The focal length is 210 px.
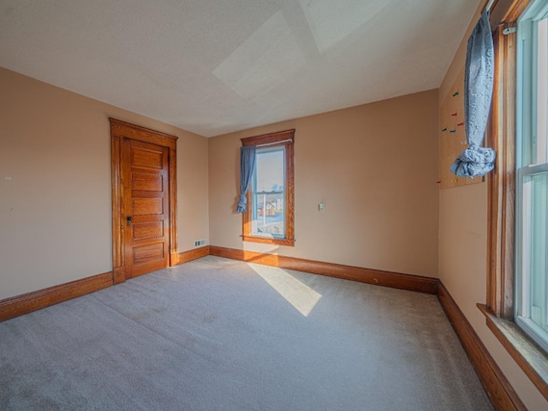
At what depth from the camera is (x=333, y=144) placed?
3387 millimetres

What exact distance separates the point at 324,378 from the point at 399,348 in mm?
745

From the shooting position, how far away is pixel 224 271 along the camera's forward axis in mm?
3619

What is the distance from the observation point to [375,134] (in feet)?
10.2

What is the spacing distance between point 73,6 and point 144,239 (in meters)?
2.95

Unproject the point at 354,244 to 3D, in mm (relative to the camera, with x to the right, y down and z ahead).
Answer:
(1231, 591, 3249)

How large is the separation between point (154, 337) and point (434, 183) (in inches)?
143

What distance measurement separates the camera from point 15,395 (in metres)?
1.29

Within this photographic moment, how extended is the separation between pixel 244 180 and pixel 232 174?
1.30 feet

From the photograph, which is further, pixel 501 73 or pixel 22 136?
pixel 22 136

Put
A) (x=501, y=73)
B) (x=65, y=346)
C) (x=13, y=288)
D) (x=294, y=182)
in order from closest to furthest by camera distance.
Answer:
1. (x=501, y=73)
2. (x=65, y=346)
3. (x=13, y=288)
4. (x=294, y=182)

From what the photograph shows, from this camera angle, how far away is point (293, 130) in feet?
12.1

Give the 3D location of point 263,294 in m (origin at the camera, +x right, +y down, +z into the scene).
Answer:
(-0.15, 1.18, 2.78)

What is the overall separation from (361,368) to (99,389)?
1.82 metres

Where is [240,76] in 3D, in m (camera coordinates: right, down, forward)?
(-0.39, -1.47, 2.37)

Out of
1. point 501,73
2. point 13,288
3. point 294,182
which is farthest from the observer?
point 294,182

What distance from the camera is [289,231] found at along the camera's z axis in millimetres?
3757

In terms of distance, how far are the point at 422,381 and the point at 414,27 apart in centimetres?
268

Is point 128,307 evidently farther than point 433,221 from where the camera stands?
No

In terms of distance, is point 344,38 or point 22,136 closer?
point 344,38

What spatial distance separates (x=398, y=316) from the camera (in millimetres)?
2259

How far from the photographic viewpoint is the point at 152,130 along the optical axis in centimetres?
353

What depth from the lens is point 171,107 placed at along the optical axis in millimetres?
3147
